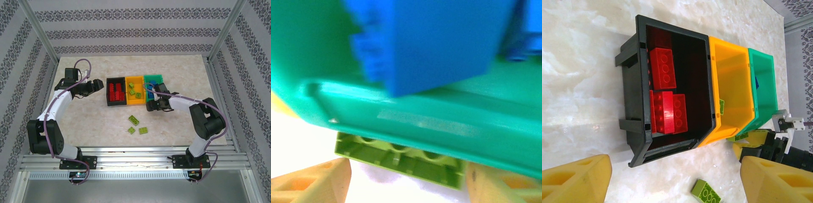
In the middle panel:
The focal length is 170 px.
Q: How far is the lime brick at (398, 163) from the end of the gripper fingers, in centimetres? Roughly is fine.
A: 1 centimetre
